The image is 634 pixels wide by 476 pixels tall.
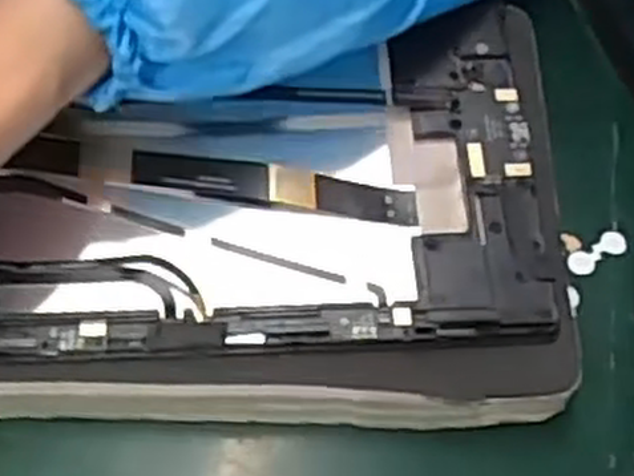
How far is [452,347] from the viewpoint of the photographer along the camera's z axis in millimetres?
313

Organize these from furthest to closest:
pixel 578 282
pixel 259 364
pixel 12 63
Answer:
pixel 578 282 → pixel 259 364 → pixel 12 63

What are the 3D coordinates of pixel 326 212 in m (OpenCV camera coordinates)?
(0.003, -0.008, 0.333)

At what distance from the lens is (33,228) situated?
0.325 m

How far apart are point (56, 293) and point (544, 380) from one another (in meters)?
0.153

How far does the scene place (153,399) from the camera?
30.7 cm

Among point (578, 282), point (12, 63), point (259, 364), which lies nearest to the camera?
point (12, 63)

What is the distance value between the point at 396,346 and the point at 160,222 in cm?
8.7

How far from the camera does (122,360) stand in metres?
0.307

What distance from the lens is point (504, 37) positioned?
0.365 metres

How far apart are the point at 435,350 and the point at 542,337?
0.034 metres

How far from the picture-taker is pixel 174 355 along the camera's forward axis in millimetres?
308

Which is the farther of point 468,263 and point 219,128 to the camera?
point 219,128

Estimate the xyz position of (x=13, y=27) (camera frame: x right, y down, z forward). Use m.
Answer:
(-0.084, -0.058, 0.280)

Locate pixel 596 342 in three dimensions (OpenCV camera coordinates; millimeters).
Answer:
(94, 35, 341)

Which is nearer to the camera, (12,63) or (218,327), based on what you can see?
(12,63)

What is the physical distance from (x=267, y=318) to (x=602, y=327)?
4.58 inches

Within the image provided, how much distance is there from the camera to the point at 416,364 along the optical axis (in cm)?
31.1

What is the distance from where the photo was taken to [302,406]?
0.312 metres

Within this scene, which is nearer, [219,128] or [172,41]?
[172,41]

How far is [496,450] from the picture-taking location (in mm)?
322

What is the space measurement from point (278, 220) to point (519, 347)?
0.087 metres

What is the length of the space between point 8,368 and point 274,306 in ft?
0.271
